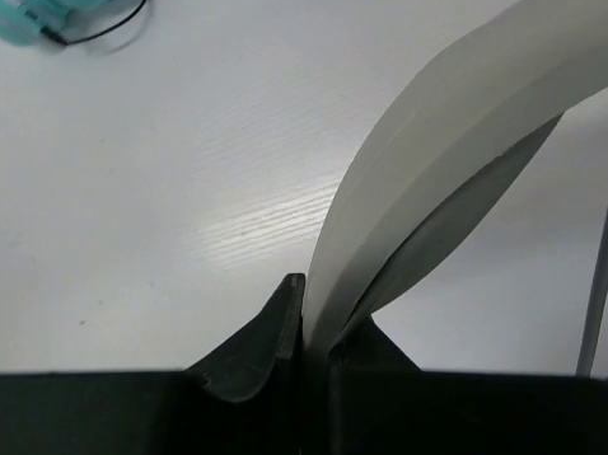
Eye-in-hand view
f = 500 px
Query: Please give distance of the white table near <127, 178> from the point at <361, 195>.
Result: 368mm.
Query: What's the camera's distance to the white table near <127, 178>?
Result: 419mm.
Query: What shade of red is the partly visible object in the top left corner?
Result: The object in the top left corner is not red; it is teal.
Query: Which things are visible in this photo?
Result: The photo shows a pale flat surface, a curved whitish-grey strip, black gripper fingers, part of a teal object with a thin dark cord, and a thin grey item at the right edge.
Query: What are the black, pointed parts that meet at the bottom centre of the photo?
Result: The gripper's fingers
